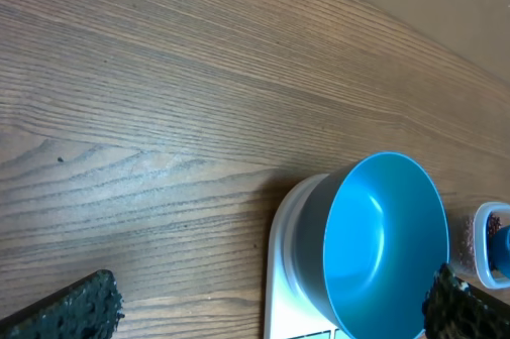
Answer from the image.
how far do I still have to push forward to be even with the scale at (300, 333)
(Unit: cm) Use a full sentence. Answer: The fingertips would draw level with the scale at (300, 333) after a forward move of 14.4 centimeters.
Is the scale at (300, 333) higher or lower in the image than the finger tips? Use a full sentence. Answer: The scale at (300, 333) is lower in the image.
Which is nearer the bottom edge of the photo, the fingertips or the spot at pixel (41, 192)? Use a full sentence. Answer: The fingertips are nearer the bottom of the photo than the spot at pixel (41, 192).
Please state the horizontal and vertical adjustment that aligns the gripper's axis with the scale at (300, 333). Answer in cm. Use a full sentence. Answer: In gripper coordinates, pointing the fingers straight at the scale at (300, 333) calls for a shift of 2.0 centimeters to the right and 20.5 centimeters down.
